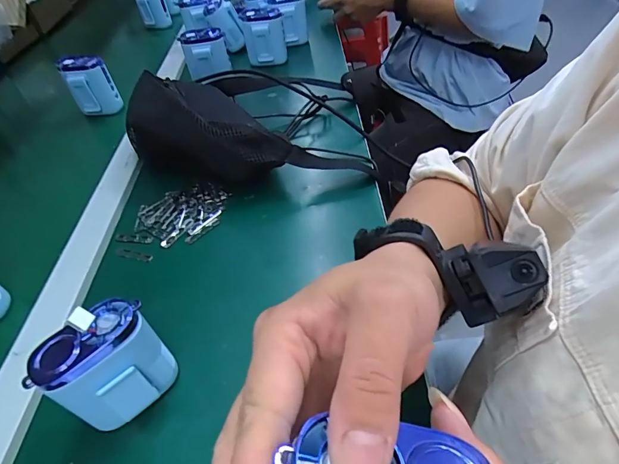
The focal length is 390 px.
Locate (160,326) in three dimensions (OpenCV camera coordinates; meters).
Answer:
(-0.129, 0.082, 0.338)

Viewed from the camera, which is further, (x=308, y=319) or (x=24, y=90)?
(x=24, y=90)

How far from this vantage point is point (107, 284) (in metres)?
0.375

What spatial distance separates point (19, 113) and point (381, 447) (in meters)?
1.057

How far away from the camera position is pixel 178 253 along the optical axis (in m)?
0.403

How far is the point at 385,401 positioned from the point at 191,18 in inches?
32.85

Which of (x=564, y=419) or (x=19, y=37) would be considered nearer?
(x=564, y=419)

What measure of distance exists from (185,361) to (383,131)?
61.8 centimetres

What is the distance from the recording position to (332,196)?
0.449m

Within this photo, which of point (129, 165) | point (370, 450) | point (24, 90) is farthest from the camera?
point (24, 90)

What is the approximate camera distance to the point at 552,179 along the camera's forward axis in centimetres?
21.7

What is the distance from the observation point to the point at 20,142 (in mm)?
858

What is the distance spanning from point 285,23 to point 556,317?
660 mm

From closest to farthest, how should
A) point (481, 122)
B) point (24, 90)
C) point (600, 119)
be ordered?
point (600, 119)
point (481, 122)
point (24, 90)

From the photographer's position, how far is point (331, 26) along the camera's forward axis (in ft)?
2.650

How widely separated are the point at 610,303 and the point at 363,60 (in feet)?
7.574

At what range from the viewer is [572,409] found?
0.538 ft

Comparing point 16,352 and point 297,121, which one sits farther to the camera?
point 297,121

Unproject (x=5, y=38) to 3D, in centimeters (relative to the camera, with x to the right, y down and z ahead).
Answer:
(-67.8, -43.0, 87.1)

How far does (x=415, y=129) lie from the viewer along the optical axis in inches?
31.95

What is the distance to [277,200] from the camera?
0.441 m

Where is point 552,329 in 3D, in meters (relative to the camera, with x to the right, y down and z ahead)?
(0.108, 0.044, 0.174)

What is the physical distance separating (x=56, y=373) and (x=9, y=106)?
877mm
